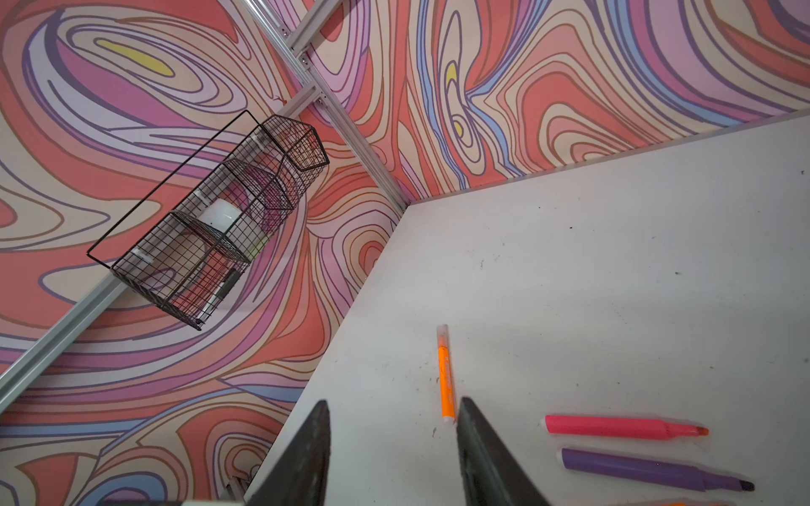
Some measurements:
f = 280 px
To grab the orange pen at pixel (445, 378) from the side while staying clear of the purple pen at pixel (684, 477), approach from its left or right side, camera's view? left
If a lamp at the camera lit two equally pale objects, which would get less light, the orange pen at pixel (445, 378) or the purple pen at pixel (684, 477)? the orange pen
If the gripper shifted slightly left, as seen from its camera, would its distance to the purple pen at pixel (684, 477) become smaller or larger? larger
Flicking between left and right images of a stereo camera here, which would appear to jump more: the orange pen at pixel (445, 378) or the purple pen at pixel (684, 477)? the purple pen
